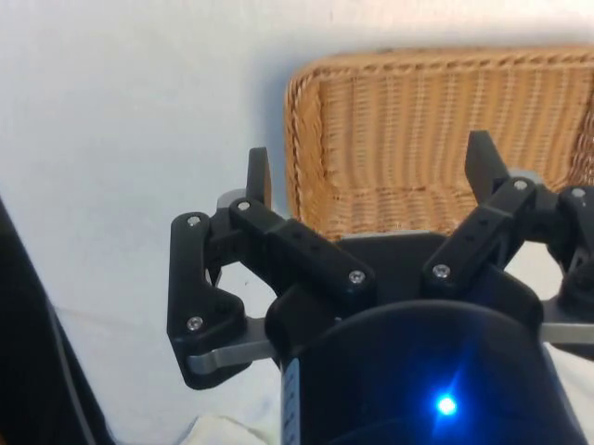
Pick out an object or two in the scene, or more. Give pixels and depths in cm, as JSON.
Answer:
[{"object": "basket", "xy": [435, 131], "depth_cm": 51.3}]

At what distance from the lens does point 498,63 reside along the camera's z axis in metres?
0.42

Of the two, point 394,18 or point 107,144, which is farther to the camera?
point 107,144

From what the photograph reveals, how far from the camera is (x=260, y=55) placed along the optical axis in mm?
474

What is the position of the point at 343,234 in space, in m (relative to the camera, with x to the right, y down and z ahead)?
(0.043, 0.002, 0.541)

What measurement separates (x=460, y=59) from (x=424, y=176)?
0.15 m

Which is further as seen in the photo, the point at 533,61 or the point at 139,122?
the point at 139,122

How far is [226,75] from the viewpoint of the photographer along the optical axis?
0.48m

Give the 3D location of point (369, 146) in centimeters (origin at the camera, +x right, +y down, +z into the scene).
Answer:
(6.5, -7.9, 51.9)

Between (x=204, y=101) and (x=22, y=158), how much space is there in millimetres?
186

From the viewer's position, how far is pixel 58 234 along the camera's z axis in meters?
0.60

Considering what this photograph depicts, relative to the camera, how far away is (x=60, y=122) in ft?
1.68

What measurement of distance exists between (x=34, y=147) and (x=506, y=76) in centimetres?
42.7

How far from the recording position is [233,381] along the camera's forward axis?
0.77m

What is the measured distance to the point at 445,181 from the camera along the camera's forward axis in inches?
21.66

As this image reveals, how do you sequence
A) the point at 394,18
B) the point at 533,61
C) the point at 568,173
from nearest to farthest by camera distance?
the point at 533,61
the point at 394,18
the point at 568,173

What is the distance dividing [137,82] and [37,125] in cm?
10.5

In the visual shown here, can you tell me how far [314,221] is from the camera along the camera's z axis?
1.746 ft
